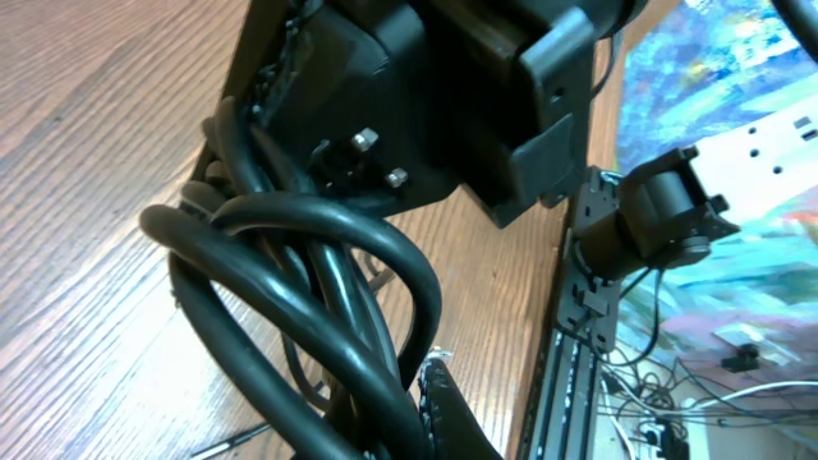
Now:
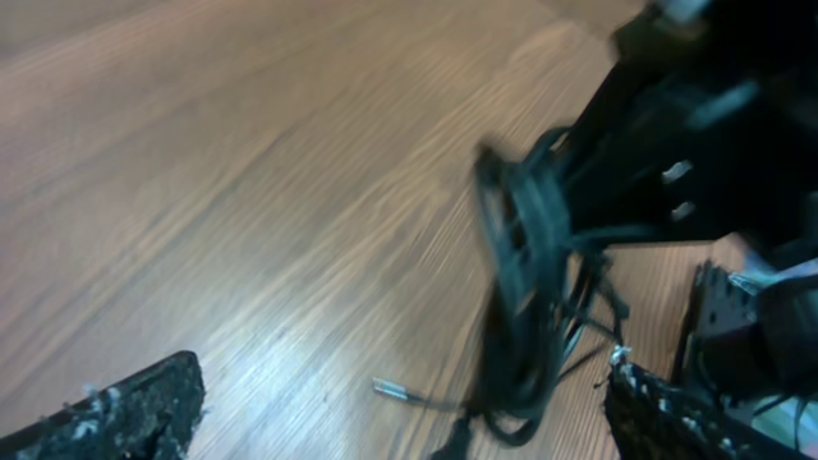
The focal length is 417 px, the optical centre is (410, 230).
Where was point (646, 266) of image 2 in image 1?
hidden
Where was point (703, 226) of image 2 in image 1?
moved
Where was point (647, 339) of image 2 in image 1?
[533, 237]
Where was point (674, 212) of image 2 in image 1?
moved
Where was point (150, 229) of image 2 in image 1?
out of view
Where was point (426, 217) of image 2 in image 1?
hidden
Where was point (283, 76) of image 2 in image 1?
out of view
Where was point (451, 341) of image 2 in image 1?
hidden
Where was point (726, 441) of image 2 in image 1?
on the gripper
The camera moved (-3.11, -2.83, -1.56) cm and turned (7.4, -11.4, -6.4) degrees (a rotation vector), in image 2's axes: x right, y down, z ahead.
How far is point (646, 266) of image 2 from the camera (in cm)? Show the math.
Match in image 1: hidden, so can't triangulate
Depth ≈ 49.8 cm
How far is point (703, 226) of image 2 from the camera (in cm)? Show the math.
Match in image 1: it moved, so can't triangulate
Depth ≈ 15.3 cm
